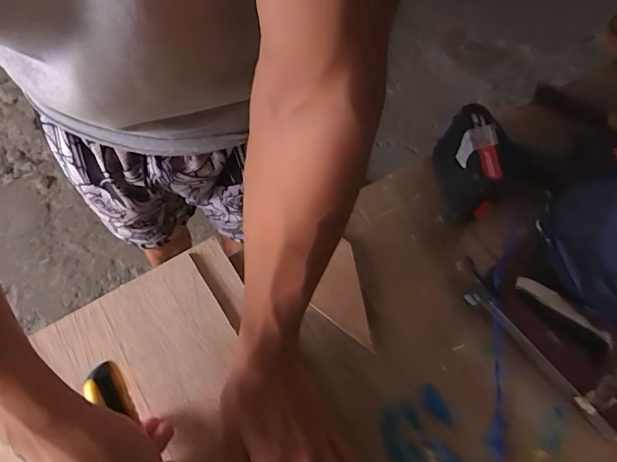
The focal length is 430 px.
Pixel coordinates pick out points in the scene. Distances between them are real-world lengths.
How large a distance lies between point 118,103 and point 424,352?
1.108ft

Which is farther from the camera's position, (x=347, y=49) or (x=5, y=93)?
(x=5, y=93)

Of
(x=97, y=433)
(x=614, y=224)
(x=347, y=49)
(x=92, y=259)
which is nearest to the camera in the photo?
(x=347, y=49)

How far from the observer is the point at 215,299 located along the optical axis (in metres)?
0.41

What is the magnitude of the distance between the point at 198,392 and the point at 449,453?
21.7cm

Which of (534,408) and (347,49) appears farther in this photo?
(534,408)

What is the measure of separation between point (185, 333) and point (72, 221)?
3.638ft

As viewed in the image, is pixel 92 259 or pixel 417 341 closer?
pixel 417 341

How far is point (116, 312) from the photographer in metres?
0.39

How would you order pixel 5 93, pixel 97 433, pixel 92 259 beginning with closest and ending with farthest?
pixel 97 433 → pixel 92 259 → pixel 5 93

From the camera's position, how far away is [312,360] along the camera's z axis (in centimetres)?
39.5

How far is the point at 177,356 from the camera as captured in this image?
37.9 centimetres

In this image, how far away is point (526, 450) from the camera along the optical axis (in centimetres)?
38.1

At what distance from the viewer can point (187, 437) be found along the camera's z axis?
35.0 cm

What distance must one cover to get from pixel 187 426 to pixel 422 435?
0.20m

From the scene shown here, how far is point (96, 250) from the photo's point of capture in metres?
1.27

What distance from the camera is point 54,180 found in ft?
4.41

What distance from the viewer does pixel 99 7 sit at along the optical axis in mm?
204

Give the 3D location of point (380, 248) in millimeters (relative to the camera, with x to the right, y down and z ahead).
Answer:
(73, 18, 457)

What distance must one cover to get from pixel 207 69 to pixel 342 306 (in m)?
0.25

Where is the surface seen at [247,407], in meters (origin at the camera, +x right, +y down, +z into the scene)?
(-0.048, 0.135, 0.327)

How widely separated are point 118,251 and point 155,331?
38.94 inches

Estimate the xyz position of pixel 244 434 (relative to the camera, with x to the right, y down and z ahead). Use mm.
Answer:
(-50, 153, 322)
